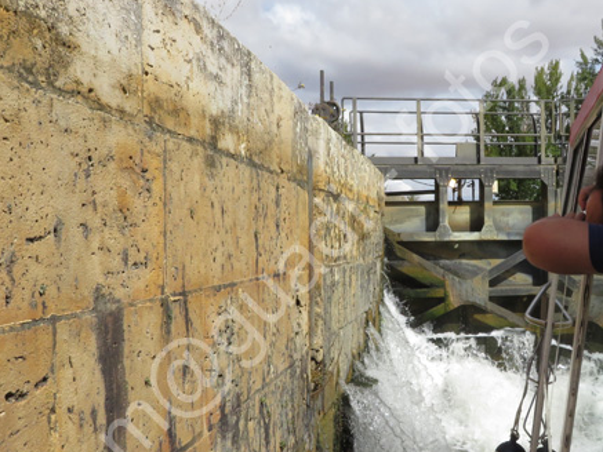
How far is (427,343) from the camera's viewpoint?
974 cm

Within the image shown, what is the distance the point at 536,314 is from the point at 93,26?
8046 millimetres

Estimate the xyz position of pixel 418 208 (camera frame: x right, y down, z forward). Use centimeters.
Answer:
(209, -30, 1127)

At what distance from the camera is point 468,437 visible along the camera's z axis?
6722 mm

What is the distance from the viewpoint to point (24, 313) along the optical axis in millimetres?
1429

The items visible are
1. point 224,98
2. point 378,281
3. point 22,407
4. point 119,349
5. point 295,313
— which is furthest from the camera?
point 378,281

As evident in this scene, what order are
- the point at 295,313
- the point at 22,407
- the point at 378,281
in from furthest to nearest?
the point at 378,281 → the point at 295,313 → the point at 22,407

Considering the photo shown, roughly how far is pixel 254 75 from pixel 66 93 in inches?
59.4

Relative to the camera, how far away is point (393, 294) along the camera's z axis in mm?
10471

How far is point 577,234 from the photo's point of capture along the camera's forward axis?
1.66m

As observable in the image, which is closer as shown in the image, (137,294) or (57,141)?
(57,141)

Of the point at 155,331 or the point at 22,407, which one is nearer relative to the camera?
the point at 22,407

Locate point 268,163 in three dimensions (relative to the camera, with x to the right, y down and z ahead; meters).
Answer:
(-0.16, -0.31, 3.23)

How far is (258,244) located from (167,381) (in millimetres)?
1087

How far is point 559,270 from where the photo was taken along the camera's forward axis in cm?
171

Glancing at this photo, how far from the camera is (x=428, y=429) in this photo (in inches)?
251

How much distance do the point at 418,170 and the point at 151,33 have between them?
1024cm

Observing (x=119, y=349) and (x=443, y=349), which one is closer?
(x=119, y=349)

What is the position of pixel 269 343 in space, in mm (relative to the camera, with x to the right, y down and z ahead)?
(-161, 607, 3245)

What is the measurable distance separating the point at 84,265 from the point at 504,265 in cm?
981

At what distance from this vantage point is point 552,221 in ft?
5.78

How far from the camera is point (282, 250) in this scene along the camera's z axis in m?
3.50

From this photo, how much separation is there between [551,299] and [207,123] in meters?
2.21
